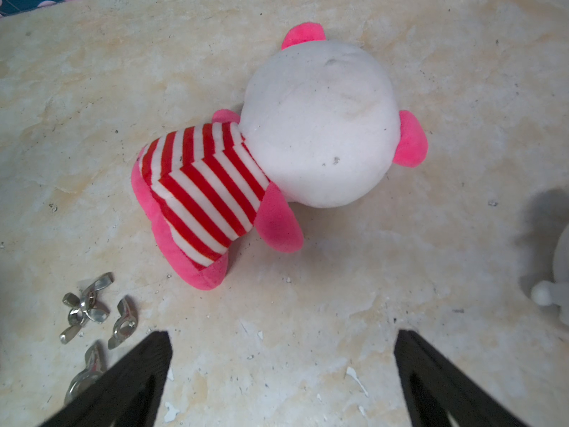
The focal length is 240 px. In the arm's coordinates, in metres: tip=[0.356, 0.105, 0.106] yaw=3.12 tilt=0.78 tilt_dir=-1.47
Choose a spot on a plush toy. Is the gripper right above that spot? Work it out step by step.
Plush toy: pixel (316, 140)
Spot straight below the gripper: (288, 318)
Gap right in the picture: about 0.021 m
Gap up in the picture: about 0.096 m
Picture right, in the arm's axes = (cos(yaw), sin(yaw)) = (cos(3.12), sin(3.12)) = (-1.000, 0.022)
Picture up, in the arm's axes = (-sin(yaw), cos(yaw)) = (-0.022, -1.000)
Move = gap right * picture right + gap up * picture up = 0.021 * (-1.000, 0.022) + 0.096 * (-0.022, -1.000) = (-0.023, -0.096) m
Target = tip + move = (0.356, 0.105) + (-0.023, -0.096) = (0.333, 0.009) m
Length of the move = sqrt((-0.023)^2 + (-0.096)^2) = 0.099 m
Lined up (within 0.02 m)? 0.099 >= 0.02, so no
